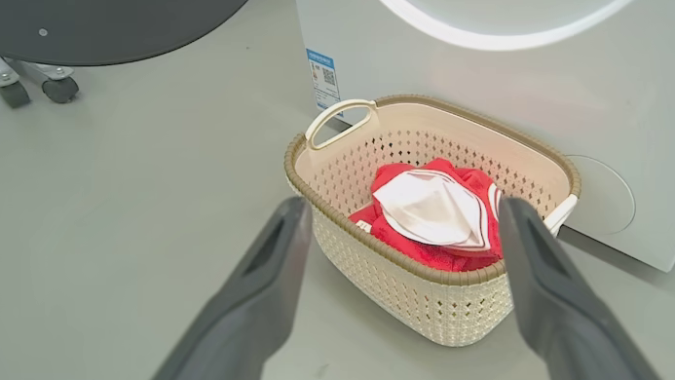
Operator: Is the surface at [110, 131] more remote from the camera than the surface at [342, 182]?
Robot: yes
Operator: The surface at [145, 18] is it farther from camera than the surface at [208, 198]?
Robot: no
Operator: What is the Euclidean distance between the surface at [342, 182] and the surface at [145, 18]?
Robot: 10.7 inches
